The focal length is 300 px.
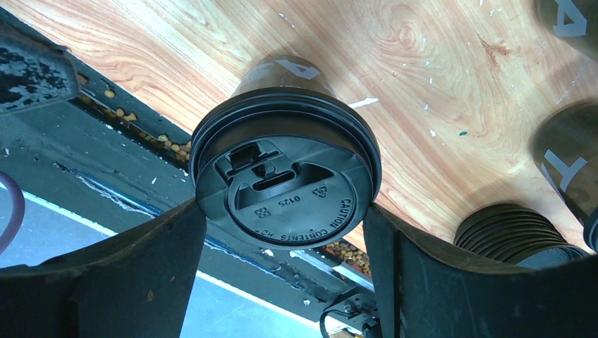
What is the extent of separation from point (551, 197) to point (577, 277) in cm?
33.4

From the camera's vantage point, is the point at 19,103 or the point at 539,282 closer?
the point at 539,282

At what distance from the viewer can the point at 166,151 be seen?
273 millimetres

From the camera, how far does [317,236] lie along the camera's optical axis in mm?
149

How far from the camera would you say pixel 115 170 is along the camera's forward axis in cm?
27.0

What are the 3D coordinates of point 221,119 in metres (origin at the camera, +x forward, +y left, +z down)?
(0.119, 0.029, -0.019)

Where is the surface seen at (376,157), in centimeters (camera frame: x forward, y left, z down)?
(12.9, -3.5, -0.4)

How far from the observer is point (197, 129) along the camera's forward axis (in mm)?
125

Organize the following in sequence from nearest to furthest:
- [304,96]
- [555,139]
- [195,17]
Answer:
[304,96] → [195,17] → [555,139]

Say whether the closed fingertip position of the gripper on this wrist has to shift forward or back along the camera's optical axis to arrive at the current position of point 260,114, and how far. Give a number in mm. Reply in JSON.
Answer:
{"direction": "back", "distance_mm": 32}

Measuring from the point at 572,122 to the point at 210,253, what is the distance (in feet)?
1.139

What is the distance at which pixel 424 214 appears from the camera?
0.306 meters

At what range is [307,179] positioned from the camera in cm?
12.8

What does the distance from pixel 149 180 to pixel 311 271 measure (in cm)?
21.2

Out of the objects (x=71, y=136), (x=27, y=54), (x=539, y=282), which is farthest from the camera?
(x=71, y=136)

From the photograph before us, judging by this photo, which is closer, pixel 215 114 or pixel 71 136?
pixel 215 114

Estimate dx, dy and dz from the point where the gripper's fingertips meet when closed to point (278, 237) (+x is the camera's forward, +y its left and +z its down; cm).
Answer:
(0.1, 0.3, 1.7)

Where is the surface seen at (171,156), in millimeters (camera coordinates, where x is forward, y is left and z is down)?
(270, 112, -10)

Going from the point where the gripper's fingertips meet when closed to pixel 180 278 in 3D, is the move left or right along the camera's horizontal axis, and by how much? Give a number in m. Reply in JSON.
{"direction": "left", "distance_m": 0.038}

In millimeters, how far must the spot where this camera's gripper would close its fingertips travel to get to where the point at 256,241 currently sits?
23

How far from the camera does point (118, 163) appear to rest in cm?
26.5

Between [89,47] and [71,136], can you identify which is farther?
[71,136]

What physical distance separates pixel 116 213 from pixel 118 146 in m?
0.081

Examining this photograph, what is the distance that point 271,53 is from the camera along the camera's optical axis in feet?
0.684

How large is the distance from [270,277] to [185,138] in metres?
0.199

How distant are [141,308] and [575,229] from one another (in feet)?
1.374

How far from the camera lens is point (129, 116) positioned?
256 mm
